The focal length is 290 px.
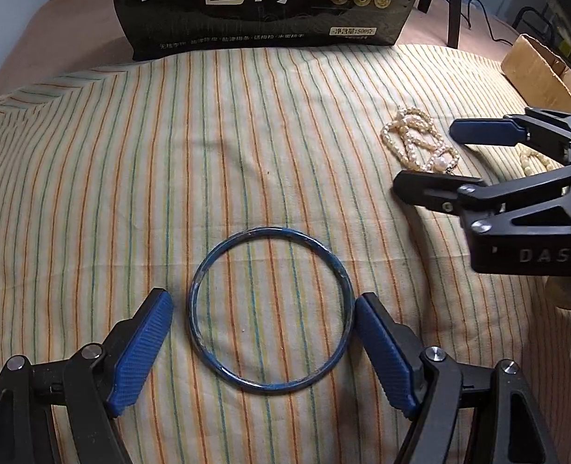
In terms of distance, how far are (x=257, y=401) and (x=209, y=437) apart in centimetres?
2.6

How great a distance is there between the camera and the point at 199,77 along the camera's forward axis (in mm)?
160

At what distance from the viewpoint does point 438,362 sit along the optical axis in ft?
0.226

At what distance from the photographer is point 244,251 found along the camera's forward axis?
0.402 feet

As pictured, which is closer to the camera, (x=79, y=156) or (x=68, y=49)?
(x=79, y=156)

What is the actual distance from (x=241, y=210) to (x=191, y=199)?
0.024 metres

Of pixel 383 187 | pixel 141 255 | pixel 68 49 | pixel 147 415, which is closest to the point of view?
pixel 147 415

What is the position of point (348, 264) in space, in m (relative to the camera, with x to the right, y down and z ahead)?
(0.028, 0.014, 0.126)

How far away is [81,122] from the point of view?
137mm

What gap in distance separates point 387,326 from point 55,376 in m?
0.108

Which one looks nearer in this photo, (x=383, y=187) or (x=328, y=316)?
(x=328, y=316)

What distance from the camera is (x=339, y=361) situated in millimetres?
110

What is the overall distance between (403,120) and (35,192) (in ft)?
0.752

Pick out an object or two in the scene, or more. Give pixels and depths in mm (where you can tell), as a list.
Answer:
- striped yellow cloth [73,214]: 115 mm
- thin blue ring bangle [271,310]

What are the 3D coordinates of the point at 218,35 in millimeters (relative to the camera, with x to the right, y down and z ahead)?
(-45, -140, 165)

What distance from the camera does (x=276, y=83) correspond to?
167mm

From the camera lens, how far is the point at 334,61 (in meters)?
0.185

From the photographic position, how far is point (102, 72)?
0.512ft
